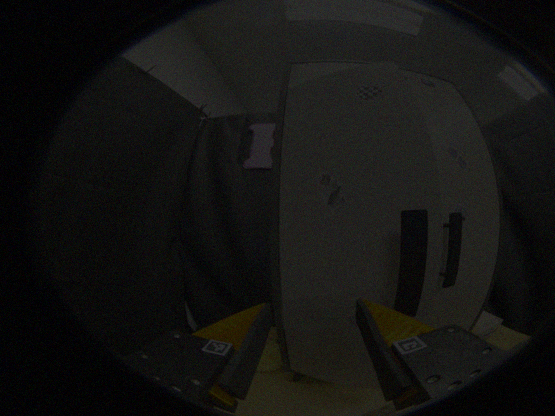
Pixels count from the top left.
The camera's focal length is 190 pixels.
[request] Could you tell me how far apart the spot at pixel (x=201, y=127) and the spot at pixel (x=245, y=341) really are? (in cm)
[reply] 123.1 cm
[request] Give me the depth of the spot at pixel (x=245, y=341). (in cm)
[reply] 8.2 cm
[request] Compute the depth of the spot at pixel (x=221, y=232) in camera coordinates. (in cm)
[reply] 84.5 cm
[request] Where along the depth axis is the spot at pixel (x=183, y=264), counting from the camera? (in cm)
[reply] 80.8 cm
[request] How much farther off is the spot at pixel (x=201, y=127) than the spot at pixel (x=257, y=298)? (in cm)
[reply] 21.5 cm
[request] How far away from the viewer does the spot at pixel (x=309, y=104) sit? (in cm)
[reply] 30.1 cm
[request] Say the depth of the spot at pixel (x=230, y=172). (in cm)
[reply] 91.9 cm
